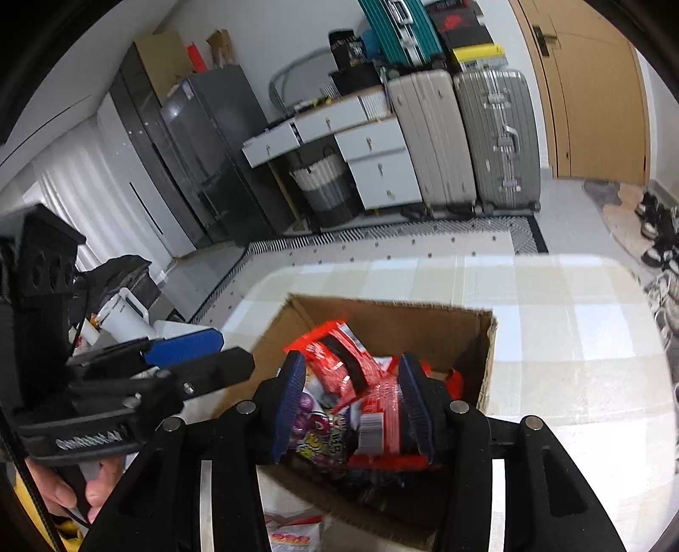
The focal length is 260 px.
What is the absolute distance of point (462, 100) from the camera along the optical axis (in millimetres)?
923

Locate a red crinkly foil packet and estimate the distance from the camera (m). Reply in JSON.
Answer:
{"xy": [382, 408], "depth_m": 0.191}

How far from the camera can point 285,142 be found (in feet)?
4.503

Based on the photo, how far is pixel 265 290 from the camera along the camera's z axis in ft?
1.748

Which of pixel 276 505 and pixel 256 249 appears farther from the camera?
pixel 256 249

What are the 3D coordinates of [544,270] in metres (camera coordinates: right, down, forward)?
(0.275, -0.035, 0.297)

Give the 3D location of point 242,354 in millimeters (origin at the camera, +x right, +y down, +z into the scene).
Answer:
(-57, 31, 126)

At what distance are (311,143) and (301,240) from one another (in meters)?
0.692

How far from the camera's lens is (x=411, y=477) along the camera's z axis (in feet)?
0.618

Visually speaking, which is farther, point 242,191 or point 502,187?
point 242,191

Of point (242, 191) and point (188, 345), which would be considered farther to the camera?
point (242, 191)

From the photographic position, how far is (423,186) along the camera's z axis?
1382mm

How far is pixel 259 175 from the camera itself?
174.1cm

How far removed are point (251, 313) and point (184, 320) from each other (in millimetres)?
1551

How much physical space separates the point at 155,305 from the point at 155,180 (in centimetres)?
169.3

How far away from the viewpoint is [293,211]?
192.4cm

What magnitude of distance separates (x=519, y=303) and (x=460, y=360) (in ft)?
0.460

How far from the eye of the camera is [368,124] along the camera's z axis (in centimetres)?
119.9
